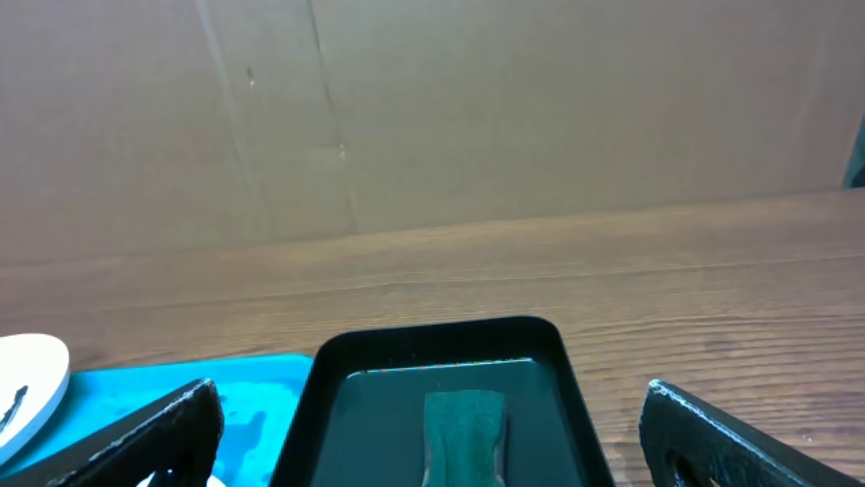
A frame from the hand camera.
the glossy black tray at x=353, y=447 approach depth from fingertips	14.3cm.
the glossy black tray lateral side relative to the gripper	Left.
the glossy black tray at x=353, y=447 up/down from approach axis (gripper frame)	Down 18.2cm.
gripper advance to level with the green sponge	14.0cm.
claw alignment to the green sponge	Right 2.2cm, down 14.9cm.
